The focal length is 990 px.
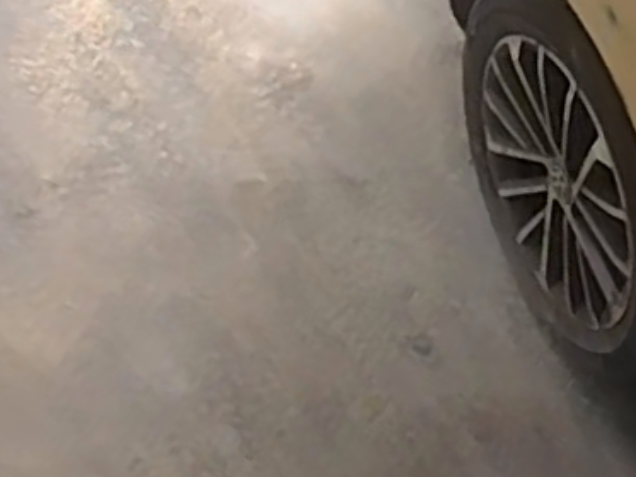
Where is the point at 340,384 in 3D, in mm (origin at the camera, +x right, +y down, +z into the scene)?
(41, 247, 1667)

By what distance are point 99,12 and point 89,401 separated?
920mm

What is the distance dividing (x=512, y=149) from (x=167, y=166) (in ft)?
2.327

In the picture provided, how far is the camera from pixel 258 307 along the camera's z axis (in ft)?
5.832

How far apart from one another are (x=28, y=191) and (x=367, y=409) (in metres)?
0.793

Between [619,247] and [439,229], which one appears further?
[439,229]

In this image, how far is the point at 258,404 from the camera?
1.666 m

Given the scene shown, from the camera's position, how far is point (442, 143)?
1891 millimetres

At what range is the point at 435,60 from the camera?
2.007 m

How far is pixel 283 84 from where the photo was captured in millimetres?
2055

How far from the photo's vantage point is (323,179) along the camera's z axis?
1.907 metres

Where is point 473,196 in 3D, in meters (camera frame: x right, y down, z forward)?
(0.292, -0.077, 1.820)

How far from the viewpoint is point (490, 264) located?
1.737 metres

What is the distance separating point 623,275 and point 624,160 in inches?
8.09

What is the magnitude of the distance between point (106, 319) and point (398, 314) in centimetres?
51.0

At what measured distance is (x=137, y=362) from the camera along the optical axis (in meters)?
1.739

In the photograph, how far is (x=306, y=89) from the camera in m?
2.037

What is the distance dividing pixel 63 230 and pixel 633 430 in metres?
1.089

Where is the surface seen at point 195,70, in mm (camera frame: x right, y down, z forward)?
(-243, -343, 2112)
